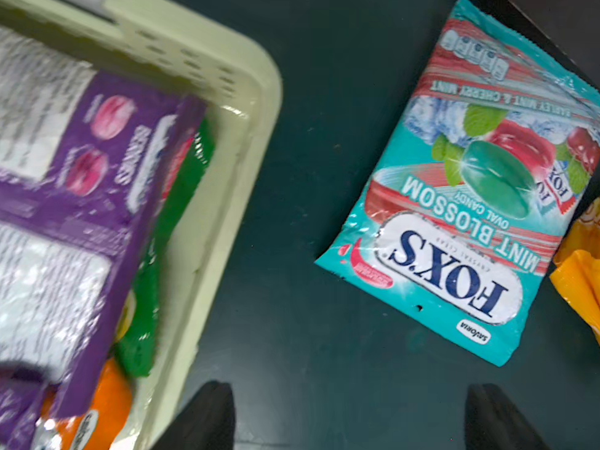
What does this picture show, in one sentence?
A close-up view from above shows a bag of candy lying on a dark surface beside a pale plastic container filled with colourful packets.
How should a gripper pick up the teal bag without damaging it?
Pinch it gently so the plastic doesn't tear and the sweets inside aren't crushed.
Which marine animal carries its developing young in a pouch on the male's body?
The seahorse
Estimate, in the real 3D scene, the distance from point (520, 366) to point (103, 183). Tell me briefly.
Roughly 10.5 inches in a straight line.
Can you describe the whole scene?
A pale cream plastic container on the left holds purple, green and orange packets. To the right, a teal and red bag of Fox's candy lies upside down on a dark surface, with part of a yellow-orange item at the right edge. Two dark gripper tips poke in from the bottom.
what's the real distance point (423, 423) to the teal Mint Blossom packet located at (460, 221)
Tell me briefly.
Approximately 4.8 inches.
